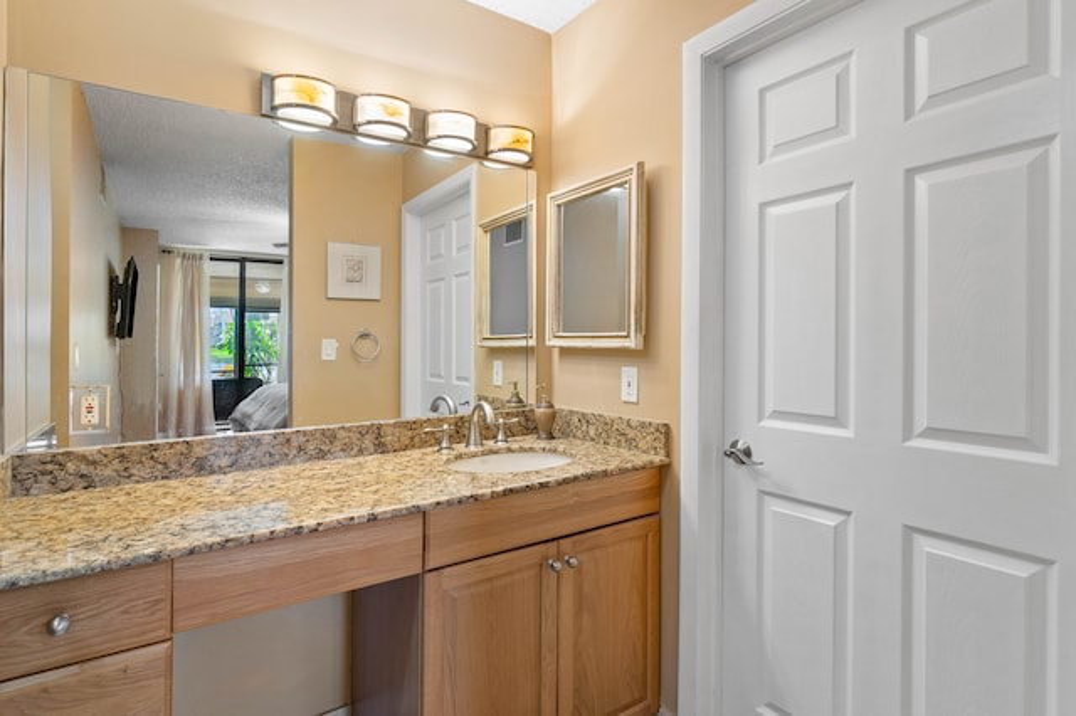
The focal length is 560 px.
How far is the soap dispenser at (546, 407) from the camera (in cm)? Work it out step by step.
Opposite edges: (544, 382), (544, 439)
Physical size ~ 22.3 cm
Apparent size = 439 - 382 = 57 px
Depth = focal length * physical size / apparent size = 560 * 22.3 / 57 = 219.1 cm
